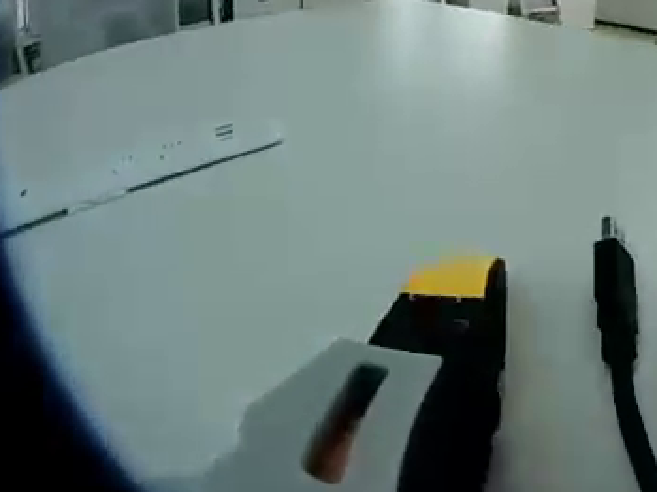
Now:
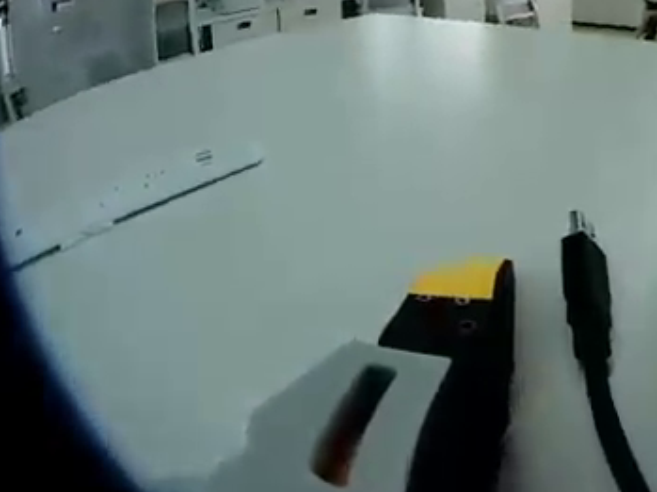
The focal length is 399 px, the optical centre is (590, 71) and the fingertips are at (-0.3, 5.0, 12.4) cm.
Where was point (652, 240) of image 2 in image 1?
out of view
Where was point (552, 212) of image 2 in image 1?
[573, 215]
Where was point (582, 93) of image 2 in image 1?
[608, 95]
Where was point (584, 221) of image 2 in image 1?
[616, 227]
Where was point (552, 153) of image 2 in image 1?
[577, 154]
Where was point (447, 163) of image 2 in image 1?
[471, 155]
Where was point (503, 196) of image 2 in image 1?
[528, 195]
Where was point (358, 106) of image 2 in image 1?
[383, 90]
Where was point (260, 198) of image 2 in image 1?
[277, 179]
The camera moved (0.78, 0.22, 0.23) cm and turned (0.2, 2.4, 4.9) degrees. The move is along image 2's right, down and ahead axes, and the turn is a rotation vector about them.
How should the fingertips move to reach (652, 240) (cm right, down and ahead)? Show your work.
Same point in image 1: out of view, so can't triangulate
Depth ≈ 14.5 cm
Right of the camera ≈ 2.4 cm
Down from the camera ≈ 6.6 cm
Offset = (right, down, depth) − fingertips = (2.4, 6.6, 14.5) − (-0.3, 5.0, 12.4) = (2.7, 1.6, 2.1) cm
Between the fingers? no
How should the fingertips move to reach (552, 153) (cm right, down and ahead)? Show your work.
Same point in image 1: (577, 154)
Lens distortion: small
Corrected for the turn = (577, 154) rotated by (-0.2, -2.4, -4.9) degrees = (567, 157)
Disparity in x = 567 − 552 = 15 px
Pixels from centre = 567 − 590 = -23 px
Depth = (focal length × move right − pixels from centre × move ahead) / disparity = (399 × 0.78 − (-23) × 0.23) / 15 = (311.22 − (-5.29)) / 15 = 316.51 / 15 = 21.1 cm
Right of the camera = (x − centre x) × depth / focal length = (552 − 590) × 21.1 / 399 = -2.0 cm
Down from the camera = (y − centre y) × depth / focal length = (153 − 71) × 21.1 / 399 = 4.3 cm
Offset = (right, down, depth) − fingertips = (-2.0, 4.3, 21.1) − (-0.3, 5.0, 12.4) = (-1.7, -0.7, 8.7) cm
Between the fingers? no
